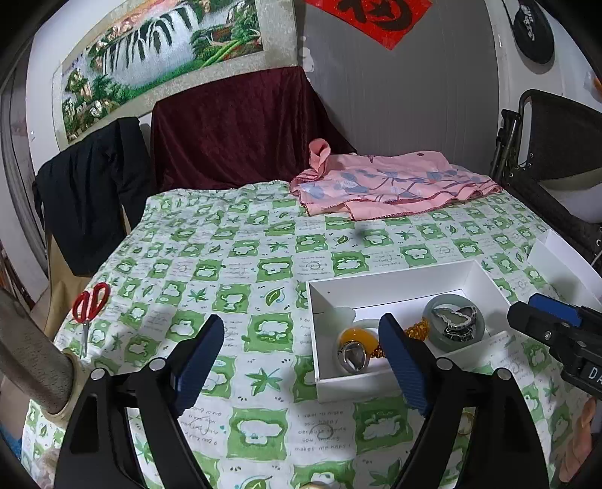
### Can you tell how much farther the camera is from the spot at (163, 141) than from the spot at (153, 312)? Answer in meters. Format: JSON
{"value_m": 0.236}

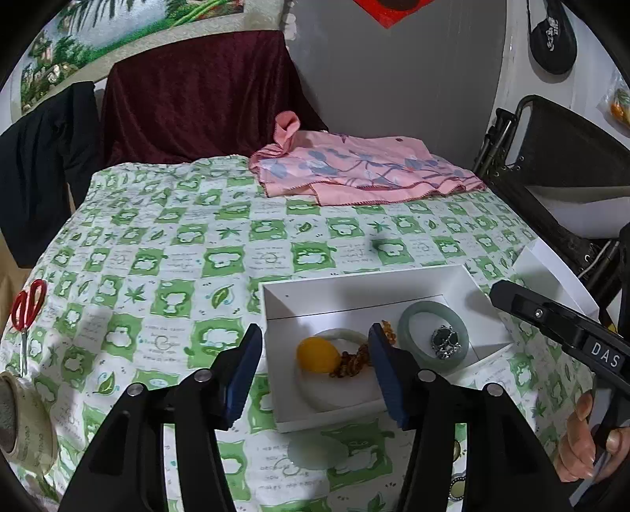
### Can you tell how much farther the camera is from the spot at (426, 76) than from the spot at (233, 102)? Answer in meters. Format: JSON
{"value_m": 0.150}

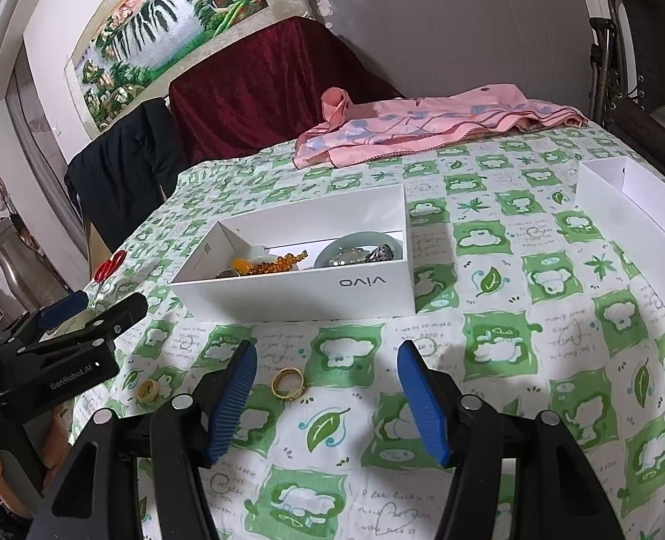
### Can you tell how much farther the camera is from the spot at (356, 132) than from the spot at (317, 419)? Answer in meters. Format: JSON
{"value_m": 0.310}

